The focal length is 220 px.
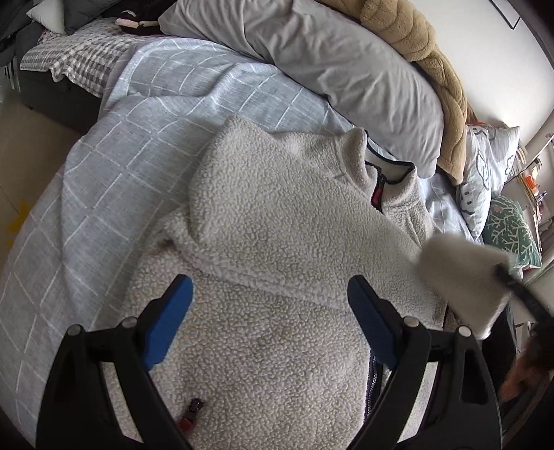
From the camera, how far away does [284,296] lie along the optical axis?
210mm

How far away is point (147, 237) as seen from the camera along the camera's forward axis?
0.198 metres

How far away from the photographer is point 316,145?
0.359 metres

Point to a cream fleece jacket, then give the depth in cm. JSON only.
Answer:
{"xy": [278, 244], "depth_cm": 23.9}

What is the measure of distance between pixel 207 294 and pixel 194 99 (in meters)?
0.317

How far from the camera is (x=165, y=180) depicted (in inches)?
9.26

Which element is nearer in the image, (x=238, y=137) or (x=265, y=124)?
(x=238, y=137)

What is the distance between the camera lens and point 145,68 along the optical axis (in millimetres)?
310

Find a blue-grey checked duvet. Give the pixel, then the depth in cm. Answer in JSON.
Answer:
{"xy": [137, 156], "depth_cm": 23.3}

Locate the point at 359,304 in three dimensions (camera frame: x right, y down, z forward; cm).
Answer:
(4.1, 3.9, 9.7)

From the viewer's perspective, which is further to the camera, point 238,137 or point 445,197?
point 445,197

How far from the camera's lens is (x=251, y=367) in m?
0.157

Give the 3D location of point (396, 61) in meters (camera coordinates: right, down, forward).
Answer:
(0.287, -0.384, 0.343)

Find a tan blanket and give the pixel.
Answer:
[436,61]

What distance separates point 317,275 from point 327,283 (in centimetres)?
1.6

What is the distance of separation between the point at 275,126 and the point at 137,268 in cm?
30.5

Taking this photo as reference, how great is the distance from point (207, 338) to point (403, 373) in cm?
16.0

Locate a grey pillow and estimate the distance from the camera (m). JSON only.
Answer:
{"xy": [348, 68], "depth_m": 0.371}

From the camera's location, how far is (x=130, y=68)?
299 mm

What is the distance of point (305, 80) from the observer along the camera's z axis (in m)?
0.422

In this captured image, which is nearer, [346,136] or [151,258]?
[151,258]
